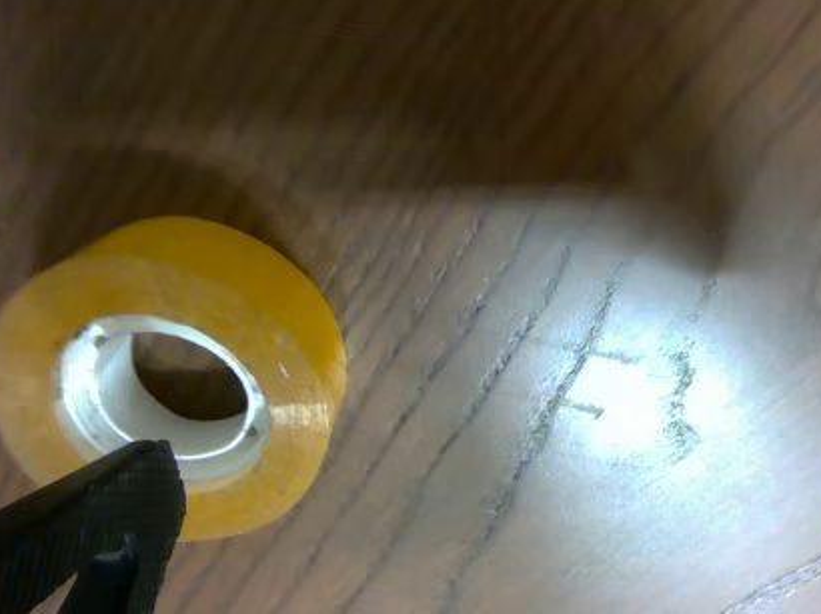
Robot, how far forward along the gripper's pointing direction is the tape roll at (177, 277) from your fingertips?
1.5 cm
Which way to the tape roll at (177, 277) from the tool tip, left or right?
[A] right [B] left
[B]
